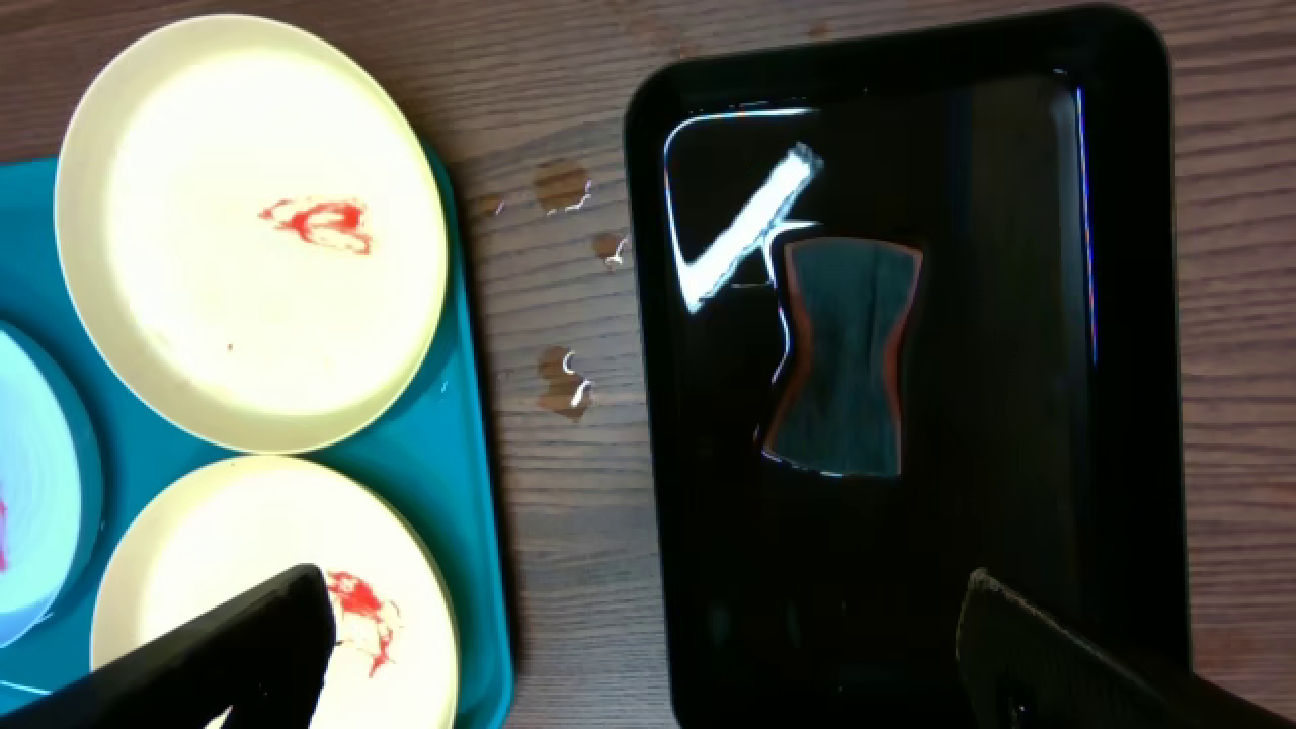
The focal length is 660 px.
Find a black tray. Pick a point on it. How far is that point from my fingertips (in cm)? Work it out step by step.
Where the fingertips would meet: pixel (640, 603), depth ≈ 9.5 cm
Black tray: pixel (1135, 244), depth ≈ 23.9 cm
Ahead = object depth - fingertip depth = 23.9 - 9.5 = 14.4 cm
Right of the fingertips ≈ 18.1 cm
Down from the fingertips ≈ -7.8 cm
Total distance = sqrt(ahead^2 + right^2 + down^2) = sqrt(14.4^2 + 18.1^2 + (-7.8)^2) = 24.4 cm
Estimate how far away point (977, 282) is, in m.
0.263
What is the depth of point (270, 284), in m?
0.303
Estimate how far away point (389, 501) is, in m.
0.310
